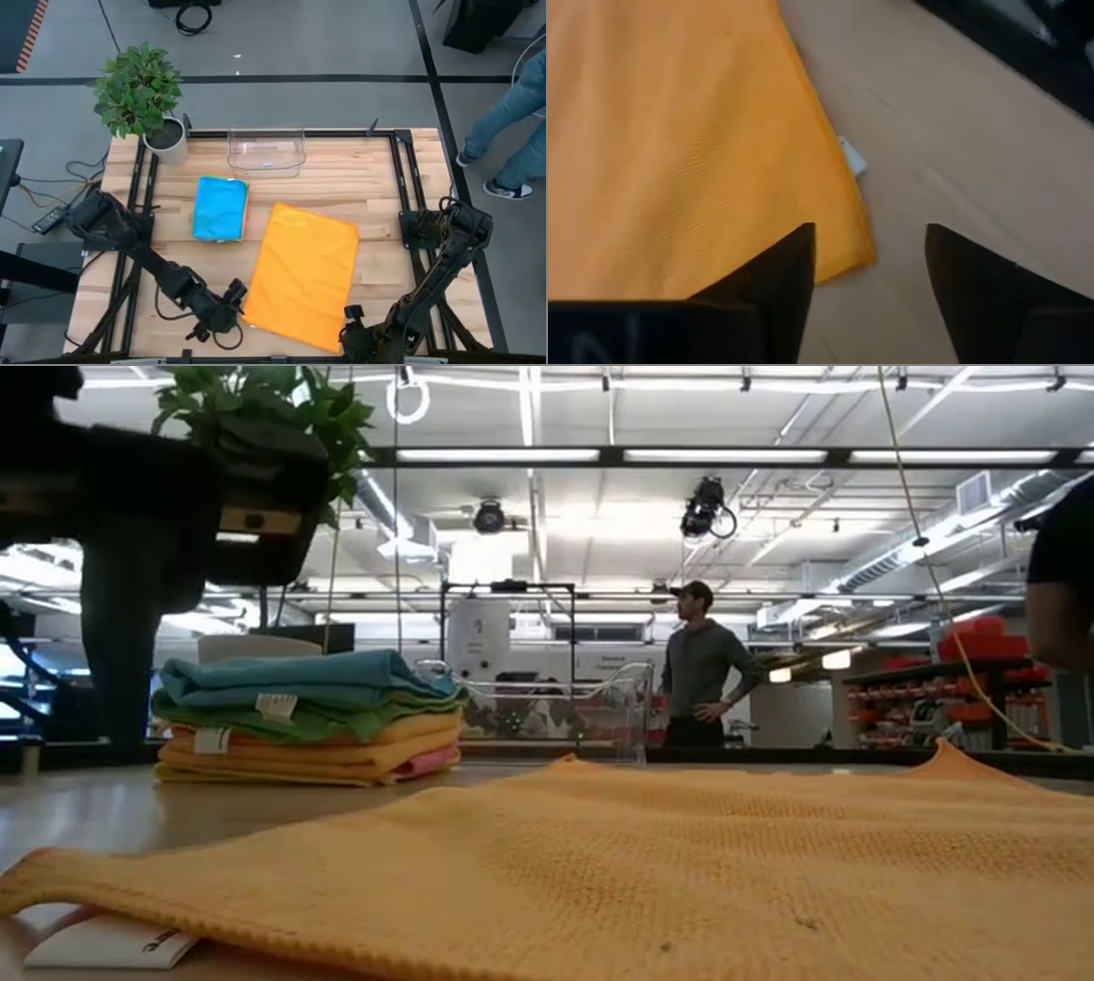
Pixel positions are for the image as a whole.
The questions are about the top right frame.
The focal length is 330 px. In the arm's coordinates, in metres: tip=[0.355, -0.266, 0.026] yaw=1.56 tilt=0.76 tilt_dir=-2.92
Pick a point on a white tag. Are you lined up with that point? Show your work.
White tag: pixel (852, 156)
Spot straight below the gripper: (886, 255)
Offset right in the image ≈ -0.012 m
Offset up in the image ≈ 0.044 m
Image right, in the arm's axes = (cos(yaw), sin(yaw)) = (cos(1.56), sin(1.56)) = (0.011, 1.000)
Image up, in the arm's axes = (-sin(yaw), cos(yaw)) = (-1.000, 0.011)
Move = offset right * image right + offset up * image up = -0.012 * (0.011, 1.000) + 0.044 * (-1.000, 0.011) = (-0.044, -0.012) m
Goal = tip + move = (0.355, -0.266) + (-0.044, -0.012) = (0.311, -0.278) m
Length of the move = sqrt((-0.044)^2 + (-0.012)^2) = 0.046 m
Lined up (within 0.02 m)? 0.046 >= 0.02, so no
